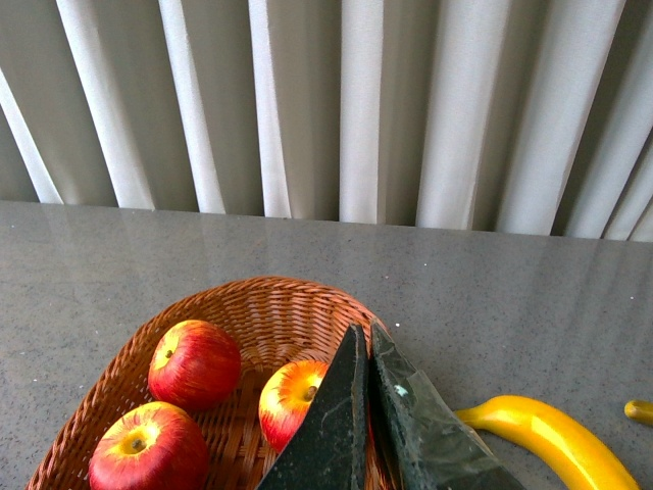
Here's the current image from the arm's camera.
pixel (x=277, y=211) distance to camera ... 27 in
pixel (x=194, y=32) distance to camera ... 21 in
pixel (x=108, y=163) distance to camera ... 28 in
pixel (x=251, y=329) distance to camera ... 17 in
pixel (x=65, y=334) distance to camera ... 18 in
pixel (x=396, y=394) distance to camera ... 3 in
